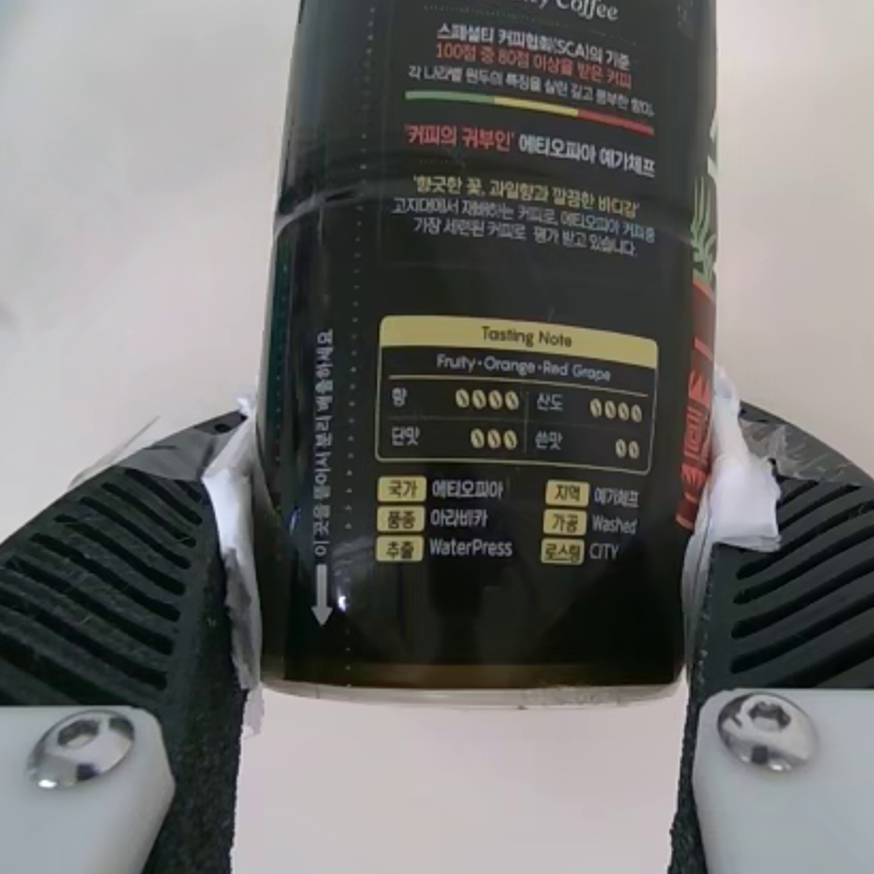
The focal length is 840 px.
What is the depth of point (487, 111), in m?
0.095
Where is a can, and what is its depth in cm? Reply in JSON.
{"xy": [487, 363], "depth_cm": 9.2}
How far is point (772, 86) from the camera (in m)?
0.254
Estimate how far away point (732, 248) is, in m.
0.236
